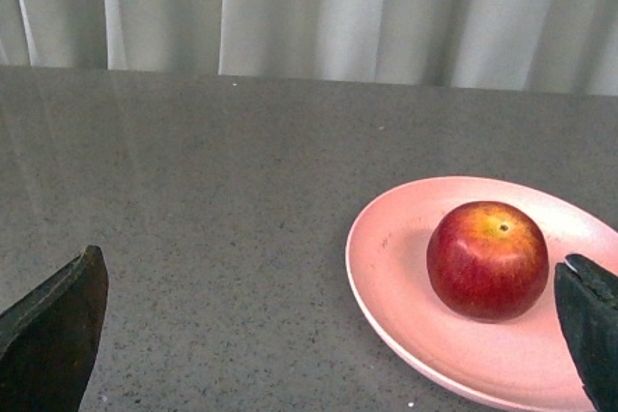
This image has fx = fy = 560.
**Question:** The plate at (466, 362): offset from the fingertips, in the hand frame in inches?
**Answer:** Right 4.5 inches; down 8.9 inches; forward 6.5 inches

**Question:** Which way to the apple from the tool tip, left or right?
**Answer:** Right

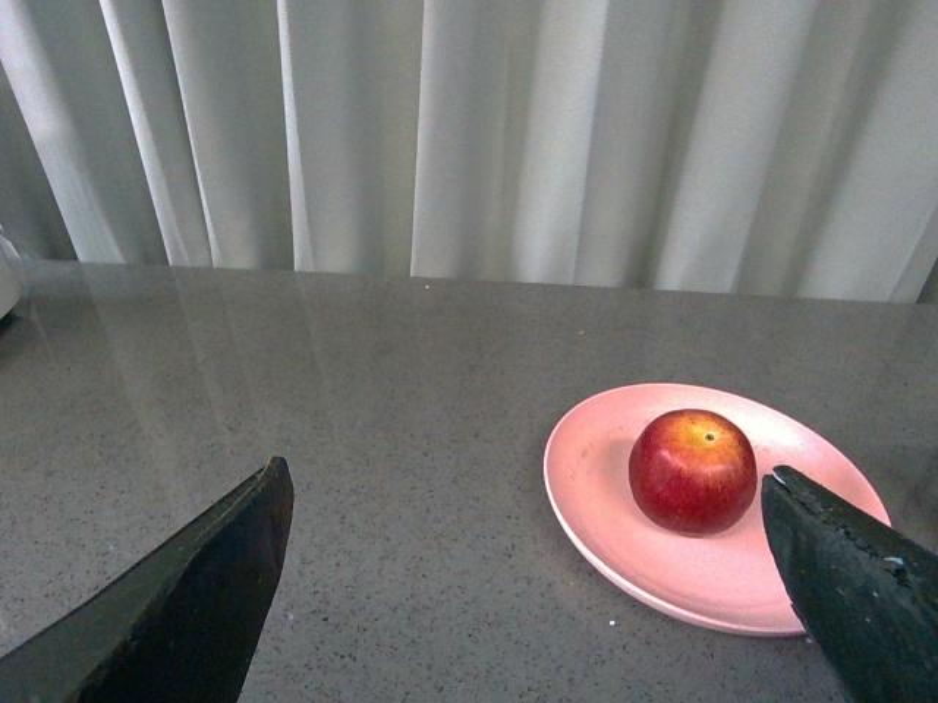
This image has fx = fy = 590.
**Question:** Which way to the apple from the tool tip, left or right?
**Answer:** Right

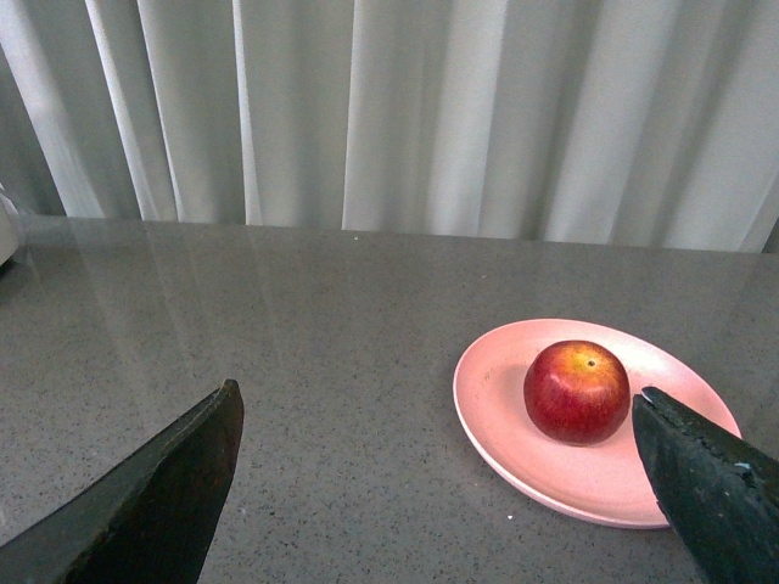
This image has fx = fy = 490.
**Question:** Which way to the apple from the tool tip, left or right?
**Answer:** Right

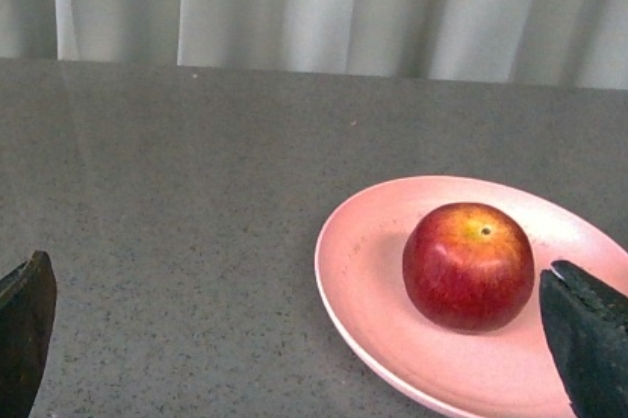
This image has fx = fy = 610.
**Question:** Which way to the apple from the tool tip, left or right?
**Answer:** Right

